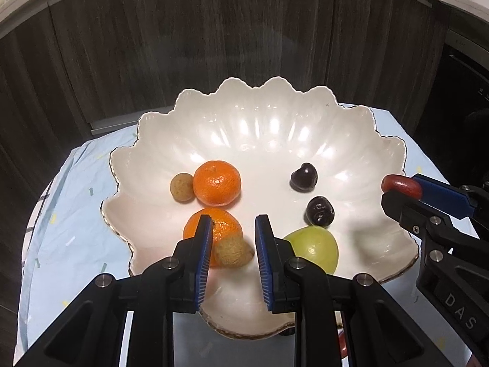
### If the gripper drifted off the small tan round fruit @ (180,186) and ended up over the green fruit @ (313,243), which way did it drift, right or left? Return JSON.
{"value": "right"}

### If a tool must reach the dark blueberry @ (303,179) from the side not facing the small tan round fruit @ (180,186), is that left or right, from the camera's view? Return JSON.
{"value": "right"}

